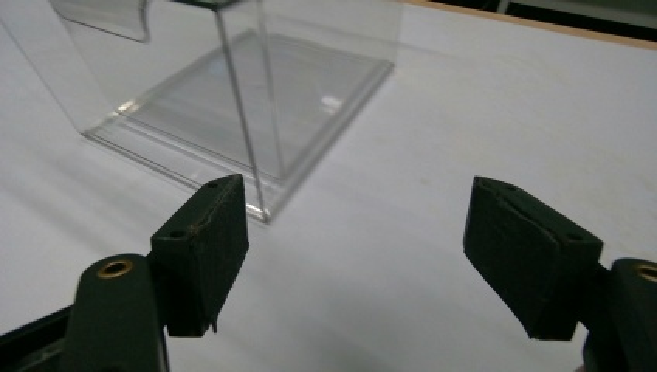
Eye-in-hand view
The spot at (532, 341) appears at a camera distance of 0.141 m.
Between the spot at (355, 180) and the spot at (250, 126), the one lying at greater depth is the spot at (355, 180).
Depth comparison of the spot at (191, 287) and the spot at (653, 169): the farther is the spot at (653, 169).
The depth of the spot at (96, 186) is 0.199 m.
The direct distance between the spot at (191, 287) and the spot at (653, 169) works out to 0.272 m.
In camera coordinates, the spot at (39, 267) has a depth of 0.164 m.
